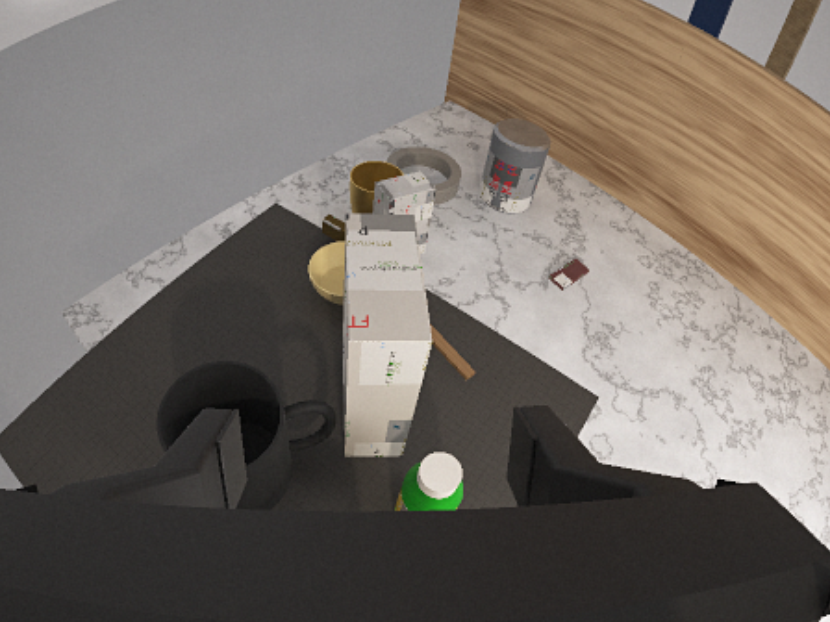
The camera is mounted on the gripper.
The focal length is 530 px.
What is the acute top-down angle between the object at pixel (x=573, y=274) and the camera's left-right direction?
40 deg
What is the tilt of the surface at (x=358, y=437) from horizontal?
90 deg
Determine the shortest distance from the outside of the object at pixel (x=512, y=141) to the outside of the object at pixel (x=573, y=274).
10 centimeters
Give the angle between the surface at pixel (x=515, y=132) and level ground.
1 deg
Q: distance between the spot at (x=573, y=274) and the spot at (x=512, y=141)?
18 centimeters
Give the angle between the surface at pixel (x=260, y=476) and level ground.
90 deg
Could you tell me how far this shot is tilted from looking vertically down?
39 deg
